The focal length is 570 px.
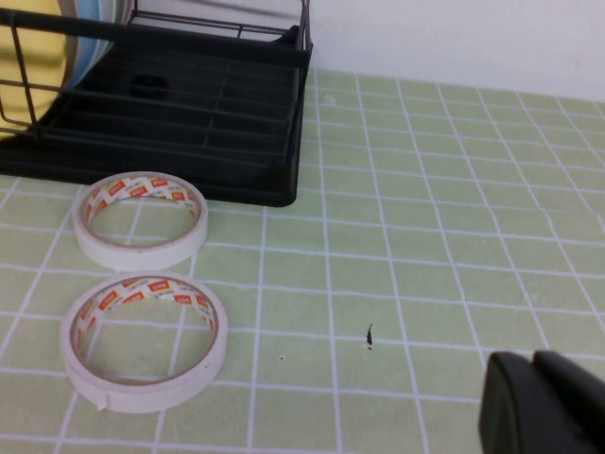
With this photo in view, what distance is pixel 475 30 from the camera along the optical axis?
2.041 ft

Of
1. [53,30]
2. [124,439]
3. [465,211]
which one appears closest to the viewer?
[124,439]

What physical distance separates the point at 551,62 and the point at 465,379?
45.2 cm

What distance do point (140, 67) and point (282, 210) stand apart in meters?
0.225

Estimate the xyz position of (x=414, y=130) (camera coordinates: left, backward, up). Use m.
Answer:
(-0.118, -0.563, 0.102)

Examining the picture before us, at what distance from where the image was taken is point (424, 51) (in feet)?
2.085

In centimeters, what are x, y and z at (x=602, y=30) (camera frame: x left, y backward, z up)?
(-33.5, -62.3, 22.1)

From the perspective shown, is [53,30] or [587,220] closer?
[53,30]

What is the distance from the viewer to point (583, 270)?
1.433 ft

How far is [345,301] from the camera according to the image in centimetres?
37.7

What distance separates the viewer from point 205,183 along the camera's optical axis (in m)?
0.440

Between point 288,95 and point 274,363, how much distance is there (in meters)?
0.309

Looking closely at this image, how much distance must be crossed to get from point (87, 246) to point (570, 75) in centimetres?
56.4

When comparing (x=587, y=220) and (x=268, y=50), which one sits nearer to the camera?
(x=268, y=50)

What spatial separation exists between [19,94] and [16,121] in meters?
0.020

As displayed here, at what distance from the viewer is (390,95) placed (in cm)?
61.5

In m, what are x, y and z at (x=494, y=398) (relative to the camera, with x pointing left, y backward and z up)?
(-0.038, -0.108, -0.031)

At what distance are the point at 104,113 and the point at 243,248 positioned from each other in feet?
0.564

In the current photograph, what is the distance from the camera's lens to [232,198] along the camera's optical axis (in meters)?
0.439

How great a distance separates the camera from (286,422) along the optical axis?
0.303m

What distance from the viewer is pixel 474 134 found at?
0.573 m

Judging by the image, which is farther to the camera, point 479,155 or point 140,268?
point 479,155

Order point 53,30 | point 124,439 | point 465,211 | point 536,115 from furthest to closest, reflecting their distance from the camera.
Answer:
1. point 536,115
2. point 465,211
3. point 53,30
4. point 124,439
